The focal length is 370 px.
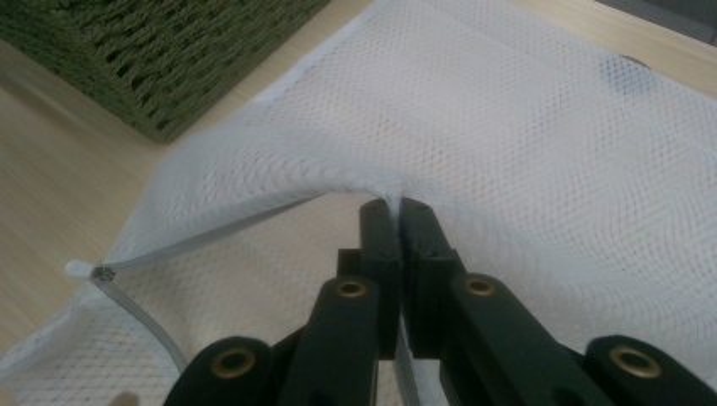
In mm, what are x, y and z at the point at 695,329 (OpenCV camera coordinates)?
(202, 75, 219)

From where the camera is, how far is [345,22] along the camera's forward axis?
351 mm

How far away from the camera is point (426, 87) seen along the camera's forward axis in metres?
0.314

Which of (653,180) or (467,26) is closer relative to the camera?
(653,180)

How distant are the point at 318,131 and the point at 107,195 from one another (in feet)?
0.538

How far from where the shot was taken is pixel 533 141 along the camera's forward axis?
290mm

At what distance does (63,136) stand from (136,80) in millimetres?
109

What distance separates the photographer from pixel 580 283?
231 millimetres

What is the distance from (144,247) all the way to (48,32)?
14.9 cm

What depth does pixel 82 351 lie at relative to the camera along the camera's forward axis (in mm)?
215

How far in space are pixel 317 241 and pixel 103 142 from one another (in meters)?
0.192

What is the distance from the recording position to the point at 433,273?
0.078m

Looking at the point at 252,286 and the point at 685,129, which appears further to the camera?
the point at 685,129

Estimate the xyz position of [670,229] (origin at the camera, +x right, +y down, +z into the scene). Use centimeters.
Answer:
(22.2, 1.9, 25.8)

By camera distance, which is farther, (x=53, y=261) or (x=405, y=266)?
(x=53, y=261)

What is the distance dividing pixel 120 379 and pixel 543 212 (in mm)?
290

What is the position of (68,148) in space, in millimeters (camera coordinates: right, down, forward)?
(-228, -43, 287)

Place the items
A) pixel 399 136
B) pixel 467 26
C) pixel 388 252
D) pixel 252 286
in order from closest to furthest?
pixel 388 252, pixel 252 286, pixel 399 136, pixel 467 26

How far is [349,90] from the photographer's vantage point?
31.2 centimetres

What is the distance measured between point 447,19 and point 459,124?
124mm

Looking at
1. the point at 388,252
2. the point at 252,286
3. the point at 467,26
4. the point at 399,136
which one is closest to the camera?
the point at 388,252

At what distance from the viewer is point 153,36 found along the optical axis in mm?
233

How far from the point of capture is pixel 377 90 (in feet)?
1.023
